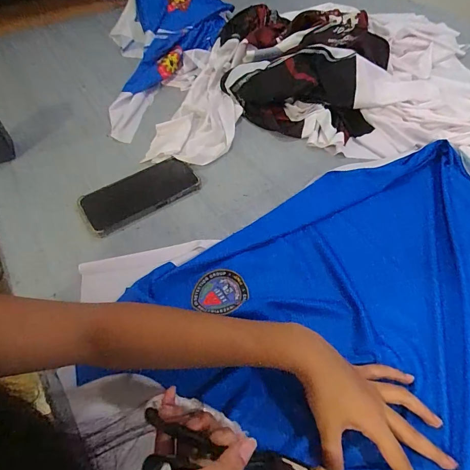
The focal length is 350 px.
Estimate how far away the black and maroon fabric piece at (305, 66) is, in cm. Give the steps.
Edge pixels: (220, 41), (387, 42)
Physical size across the view ≈ 34.3 cm
Size in the image = √((387 − 220)² + (42 − 41)²) = 167 px
Depth = focal length × physical size ÷ size in the image = 350 × 34.3 ÷ 167 = 71.9 cm
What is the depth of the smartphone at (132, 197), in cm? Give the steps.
Edge pixels: (86, 219), (191, 167)
Physical size across the view ≈ 18.0 cm
Size in the image = √((191 − 86)² + (219 − 167)²) = 117 px
Depth = focal length × physical size ÷ size in the image = 350 × 18.0 ÷ 117 = 53.8 cm
